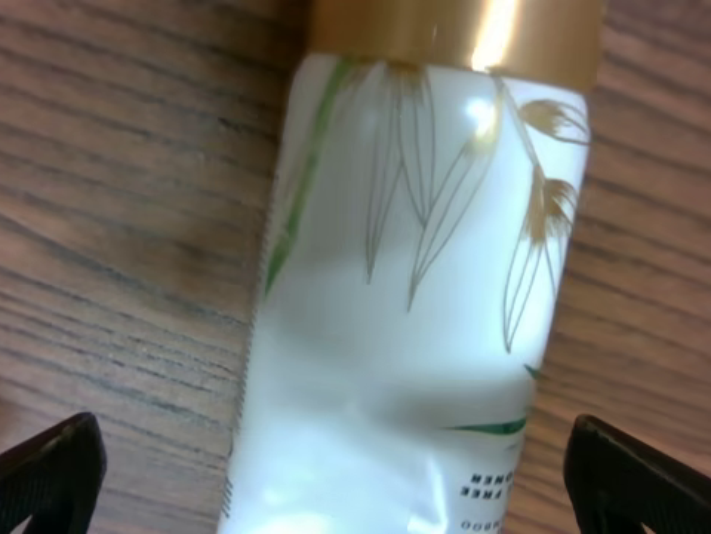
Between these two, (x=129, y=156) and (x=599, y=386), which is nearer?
(x=129, y=156)

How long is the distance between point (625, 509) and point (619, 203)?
75mm

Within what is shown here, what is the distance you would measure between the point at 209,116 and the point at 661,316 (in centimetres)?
13.2

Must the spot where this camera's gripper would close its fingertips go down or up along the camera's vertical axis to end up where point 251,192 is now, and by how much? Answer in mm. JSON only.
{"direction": "up", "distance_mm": 52}

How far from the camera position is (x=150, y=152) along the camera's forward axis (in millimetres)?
105

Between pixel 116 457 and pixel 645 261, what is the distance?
15.4 cm

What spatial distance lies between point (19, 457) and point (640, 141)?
0.144 m

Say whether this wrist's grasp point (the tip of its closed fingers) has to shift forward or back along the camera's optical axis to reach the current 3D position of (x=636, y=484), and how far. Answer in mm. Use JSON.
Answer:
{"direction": "back", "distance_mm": 19}

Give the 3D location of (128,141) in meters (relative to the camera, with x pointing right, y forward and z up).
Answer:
(-0.050, 0.104, 0.028)

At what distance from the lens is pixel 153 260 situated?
0.114 metres

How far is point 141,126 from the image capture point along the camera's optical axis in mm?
103

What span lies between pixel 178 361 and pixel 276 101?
0.229ft

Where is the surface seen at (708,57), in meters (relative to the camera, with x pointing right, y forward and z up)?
(0.082, 0.115, 0.049)

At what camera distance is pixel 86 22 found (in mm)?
95

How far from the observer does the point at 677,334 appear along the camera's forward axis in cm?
14.1

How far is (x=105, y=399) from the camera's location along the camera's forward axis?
124 mm

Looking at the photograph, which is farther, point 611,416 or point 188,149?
point 611,416

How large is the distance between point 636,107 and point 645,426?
0.096 metres

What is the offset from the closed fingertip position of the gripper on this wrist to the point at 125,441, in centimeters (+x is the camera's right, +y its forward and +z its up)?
(-5.9, 3.5, -1.4)

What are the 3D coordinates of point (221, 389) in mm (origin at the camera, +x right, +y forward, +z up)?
(-36, 128, -33)

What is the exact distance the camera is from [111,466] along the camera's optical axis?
0.432 feet

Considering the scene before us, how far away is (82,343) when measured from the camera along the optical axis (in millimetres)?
118

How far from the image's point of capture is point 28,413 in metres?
0.123

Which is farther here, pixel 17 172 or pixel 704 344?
pixel 704 344

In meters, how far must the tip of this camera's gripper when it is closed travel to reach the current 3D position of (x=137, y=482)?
0.075
